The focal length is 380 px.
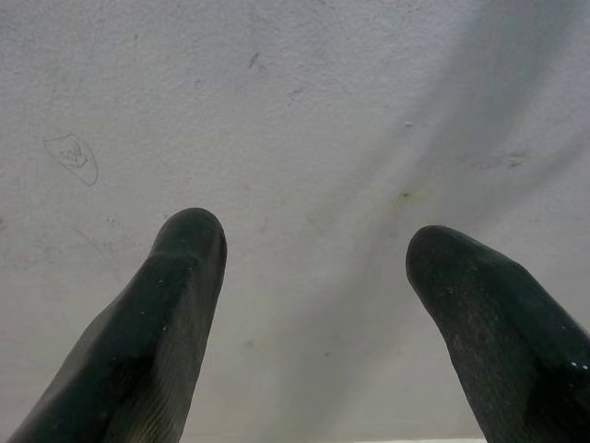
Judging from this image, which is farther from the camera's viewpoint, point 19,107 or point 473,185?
point 473,185

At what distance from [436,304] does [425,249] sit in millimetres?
14

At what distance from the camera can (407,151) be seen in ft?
0.795

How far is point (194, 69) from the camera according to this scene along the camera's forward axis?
0.210 m

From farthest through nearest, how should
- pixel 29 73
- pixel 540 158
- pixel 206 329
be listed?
pixel 540 158
pixel 29 73
pixel 206 329

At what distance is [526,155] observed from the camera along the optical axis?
24.6cm

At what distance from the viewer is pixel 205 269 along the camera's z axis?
80 mm

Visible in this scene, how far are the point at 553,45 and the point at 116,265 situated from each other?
321 mm

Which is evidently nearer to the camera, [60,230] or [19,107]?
[19,107]

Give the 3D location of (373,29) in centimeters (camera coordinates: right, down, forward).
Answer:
(4.1, -10.3, 20.2)

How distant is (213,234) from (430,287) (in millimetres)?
55

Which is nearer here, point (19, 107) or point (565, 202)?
point (19, 107)

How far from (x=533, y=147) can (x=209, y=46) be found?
0.210 m

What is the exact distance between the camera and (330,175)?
251mm

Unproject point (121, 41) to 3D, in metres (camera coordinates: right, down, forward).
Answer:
(-0.095, -0.097, 0.201)

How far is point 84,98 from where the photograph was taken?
218 mm

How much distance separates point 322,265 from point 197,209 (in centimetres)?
19.9

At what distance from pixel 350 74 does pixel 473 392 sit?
0.598 ft

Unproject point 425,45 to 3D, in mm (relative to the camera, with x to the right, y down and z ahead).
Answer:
(70, -97, 207)

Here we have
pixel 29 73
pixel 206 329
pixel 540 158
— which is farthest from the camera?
pixel 540 158

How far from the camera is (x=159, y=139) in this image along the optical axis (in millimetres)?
233

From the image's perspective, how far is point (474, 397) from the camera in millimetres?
75

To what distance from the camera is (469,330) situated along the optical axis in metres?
0.076
